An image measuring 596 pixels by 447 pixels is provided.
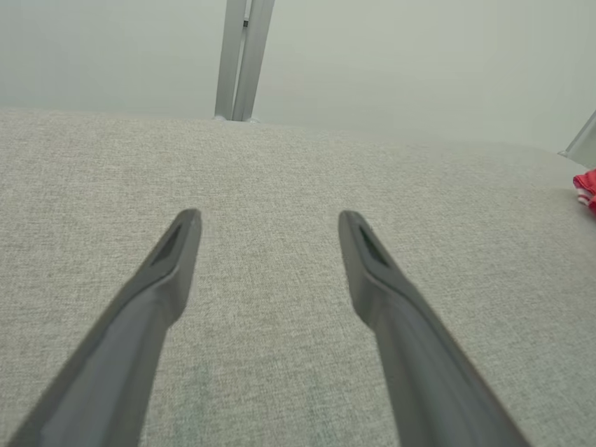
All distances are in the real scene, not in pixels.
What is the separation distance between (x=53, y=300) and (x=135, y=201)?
0.263 ft

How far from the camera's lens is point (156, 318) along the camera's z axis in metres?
0.07

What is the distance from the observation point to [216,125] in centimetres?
33.5

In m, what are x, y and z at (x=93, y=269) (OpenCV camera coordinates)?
(-0.104, 0.024, 0.164)

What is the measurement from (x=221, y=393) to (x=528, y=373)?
16.4 cm

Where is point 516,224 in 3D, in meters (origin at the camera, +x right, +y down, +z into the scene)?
(0.189, 0.000, 0.316)

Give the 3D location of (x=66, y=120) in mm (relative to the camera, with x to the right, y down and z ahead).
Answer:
(-203, -90, 271)

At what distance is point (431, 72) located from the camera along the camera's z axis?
2.406 ft

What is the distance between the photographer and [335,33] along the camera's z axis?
61.5 centimetres

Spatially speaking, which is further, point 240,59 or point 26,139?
point 240,59

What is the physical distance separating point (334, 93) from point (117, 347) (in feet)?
2.31

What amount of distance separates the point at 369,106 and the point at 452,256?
0.56m

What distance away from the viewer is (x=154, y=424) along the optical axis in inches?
4.97

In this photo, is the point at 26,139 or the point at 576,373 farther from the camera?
the point at 26,139

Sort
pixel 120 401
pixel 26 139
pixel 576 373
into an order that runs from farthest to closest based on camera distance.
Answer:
1. pixel 26 139
2. pixel 576 373
3. pixel 120 401

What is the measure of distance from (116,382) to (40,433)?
0.52 inches

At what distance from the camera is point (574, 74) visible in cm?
86.1

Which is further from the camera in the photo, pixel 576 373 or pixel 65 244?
pixel 576 373

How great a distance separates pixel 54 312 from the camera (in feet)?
0.47

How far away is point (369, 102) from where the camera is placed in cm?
73.3

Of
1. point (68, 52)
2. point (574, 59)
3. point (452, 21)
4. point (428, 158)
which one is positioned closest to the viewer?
point (428, 158)

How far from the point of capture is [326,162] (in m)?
0.32

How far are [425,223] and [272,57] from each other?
471 mm
